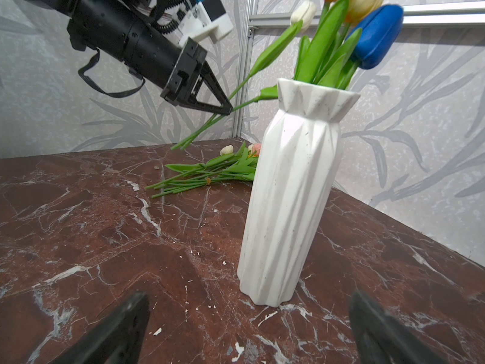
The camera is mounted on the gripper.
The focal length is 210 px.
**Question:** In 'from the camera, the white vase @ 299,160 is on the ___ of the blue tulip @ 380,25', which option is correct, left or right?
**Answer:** left

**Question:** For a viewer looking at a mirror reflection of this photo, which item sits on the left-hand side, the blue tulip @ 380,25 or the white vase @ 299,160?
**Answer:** the blue tulip

